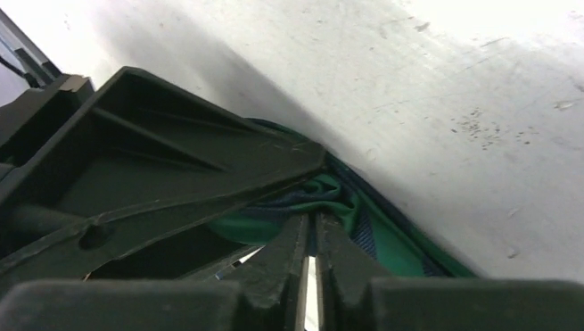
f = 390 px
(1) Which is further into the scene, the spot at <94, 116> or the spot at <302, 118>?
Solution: The spot at <302, 118>, by depth.
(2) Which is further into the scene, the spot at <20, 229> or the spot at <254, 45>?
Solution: The spot at <254, 45>, by depth.
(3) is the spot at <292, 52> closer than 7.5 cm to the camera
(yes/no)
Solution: no
